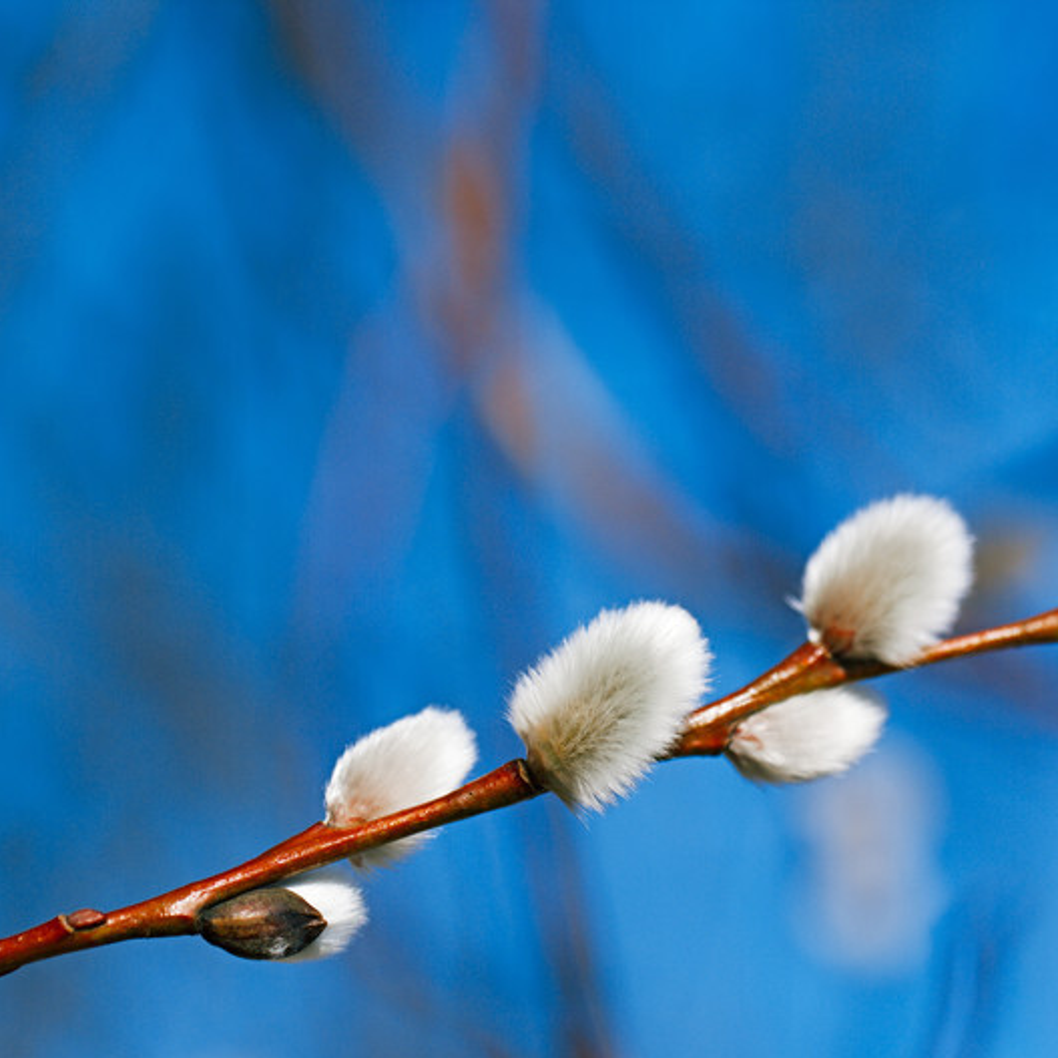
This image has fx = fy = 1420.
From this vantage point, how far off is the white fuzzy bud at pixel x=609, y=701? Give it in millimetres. 104 mm
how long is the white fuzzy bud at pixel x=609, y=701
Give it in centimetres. 1.6 cm
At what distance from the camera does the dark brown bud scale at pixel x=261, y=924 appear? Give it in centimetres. 9.9 cm
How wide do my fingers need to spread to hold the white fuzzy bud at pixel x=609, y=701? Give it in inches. 0.4 in
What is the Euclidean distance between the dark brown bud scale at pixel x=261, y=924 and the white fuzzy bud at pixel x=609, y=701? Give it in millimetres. 29 mm
